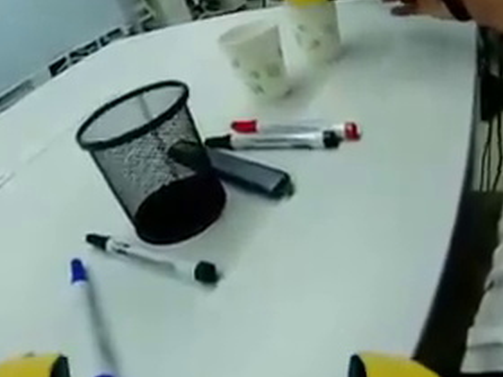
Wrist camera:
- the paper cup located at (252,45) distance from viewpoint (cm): 38.0
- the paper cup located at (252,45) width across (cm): 5.8
